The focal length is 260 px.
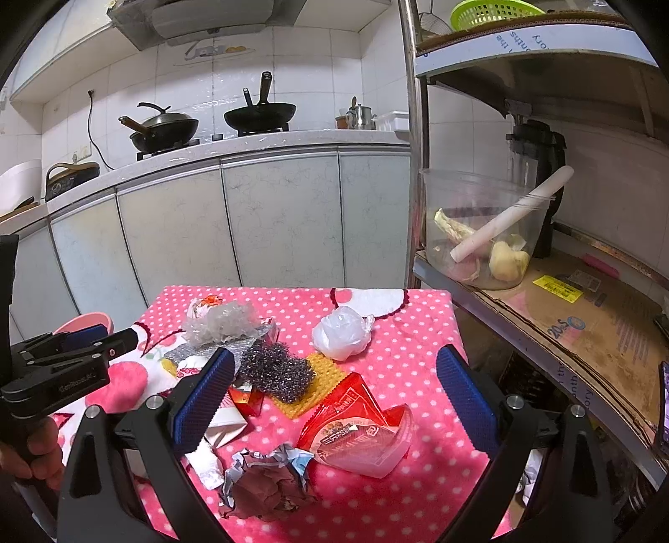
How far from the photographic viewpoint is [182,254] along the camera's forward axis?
769mm

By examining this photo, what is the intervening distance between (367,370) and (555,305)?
0.293 m

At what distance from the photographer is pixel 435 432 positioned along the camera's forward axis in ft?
0.625

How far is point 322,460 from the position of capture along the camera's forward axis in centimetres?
14.6

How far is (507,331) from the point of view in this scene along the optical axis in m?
0.293

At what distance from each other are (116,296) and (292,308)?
2.765ft

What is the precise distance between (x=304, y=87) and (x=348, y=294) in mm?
1302

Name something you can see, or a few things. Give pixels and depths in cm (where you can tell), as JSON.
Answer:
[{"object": "white plastic bag", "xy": [341, 334], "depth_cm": 26.6}, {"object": "red snack wrapper", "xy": [356, 430], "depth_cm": 17.9}, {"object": "metal shelf rack", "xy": [516, 337], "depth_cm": 28.0}, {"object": "clear container", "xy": [481, 234]}]

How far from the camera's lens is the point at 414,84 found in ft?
1.162

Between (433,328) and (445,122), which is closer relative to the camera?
(433,328)

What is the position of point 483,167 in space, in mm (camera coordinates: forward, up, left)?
(671, 350, -475)

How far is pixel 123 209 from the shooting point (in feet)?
2.048

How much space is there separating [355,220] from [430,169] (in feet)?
1.806

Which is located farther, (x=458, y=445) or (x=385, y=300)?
(x=385, y=300)

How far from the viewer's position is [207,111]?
3.319 ft

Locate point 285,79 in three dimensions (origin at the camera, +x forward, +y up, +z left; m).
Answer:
(1.070, 1.065, 0.268)

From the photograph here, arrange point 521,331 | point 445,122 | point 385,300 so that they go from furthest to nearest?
point 445,122
point 385,300
point 521,331

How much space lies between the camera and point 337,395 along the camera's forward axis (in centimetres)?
20.4
